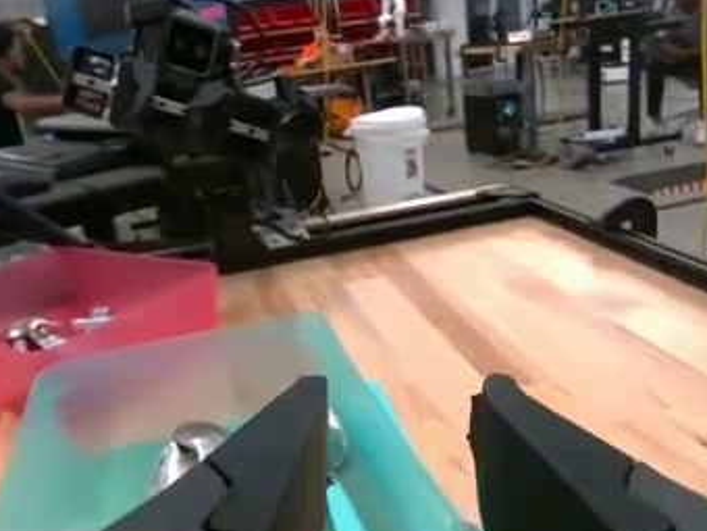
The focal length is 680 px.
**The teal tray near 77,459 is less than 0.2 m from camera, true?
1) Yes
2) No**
2) No

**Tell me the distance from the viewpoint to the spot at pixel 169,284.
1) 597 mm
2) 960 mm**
1) 597 mm

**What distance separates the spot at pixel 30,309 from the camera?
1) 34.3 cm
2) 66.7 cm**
2) 66.7 cm

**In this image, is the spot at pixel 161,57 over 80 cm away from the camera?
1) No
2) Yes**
1) No

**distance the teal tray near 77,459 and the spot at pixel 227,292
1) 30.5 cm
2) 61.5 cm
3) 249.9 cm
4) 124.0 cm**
1) 30.5 cm

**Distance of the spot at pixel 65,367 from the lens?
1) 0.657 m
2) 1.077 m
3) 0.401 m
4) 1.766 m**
3) 0.401 m

